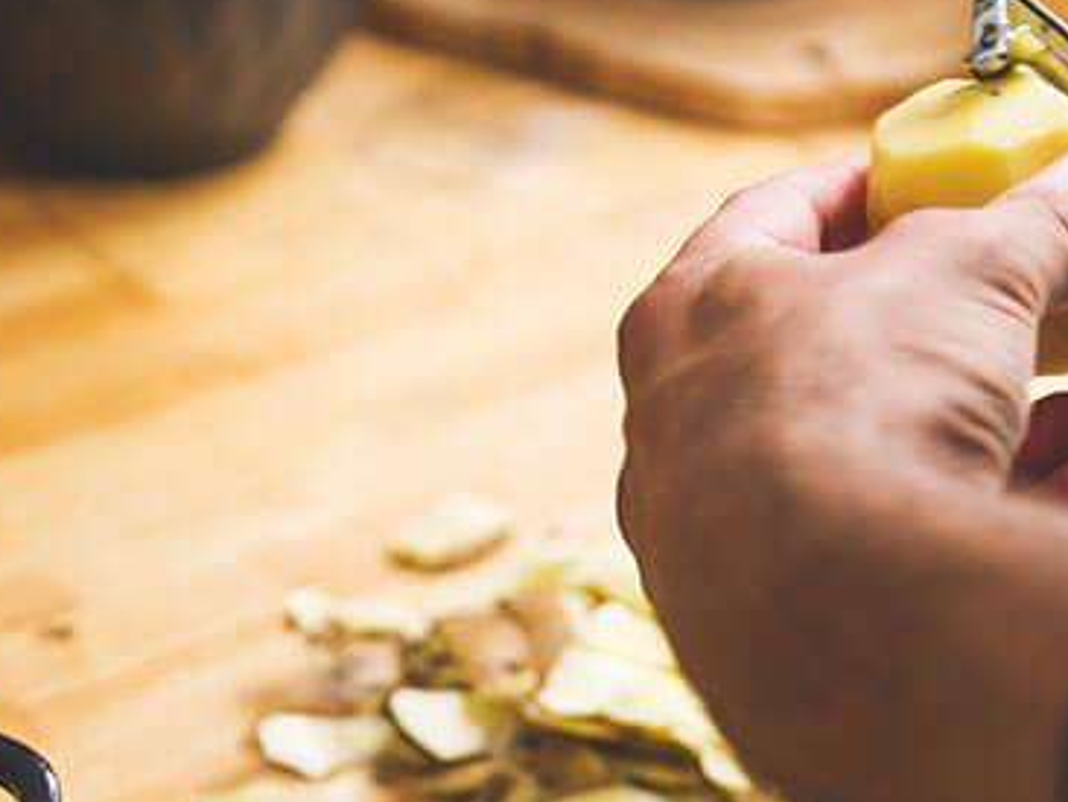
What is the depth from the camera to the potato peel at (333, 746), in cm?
89.1
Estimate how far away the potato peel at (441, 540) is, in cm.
98.6
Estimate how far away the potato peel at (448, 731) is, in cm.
88.8
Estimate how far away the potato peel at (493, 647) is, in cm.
91.2
